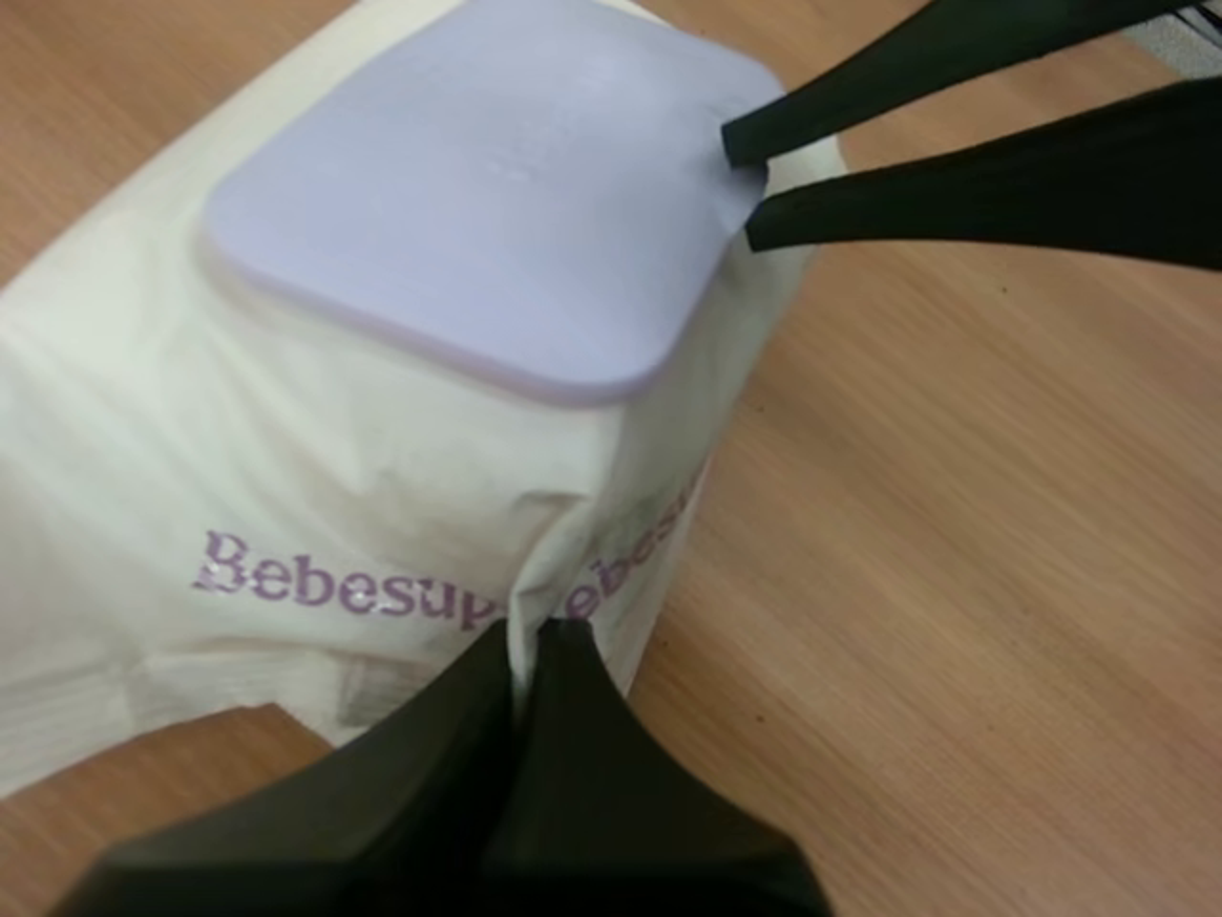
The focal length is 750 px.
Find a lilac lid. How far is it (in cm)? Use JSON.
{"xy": [476, 182], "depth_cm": 12.1}
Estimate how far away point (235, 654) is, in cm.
11.8
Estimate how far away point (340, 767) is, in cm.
7.1
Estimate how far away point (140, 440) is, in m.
0.109
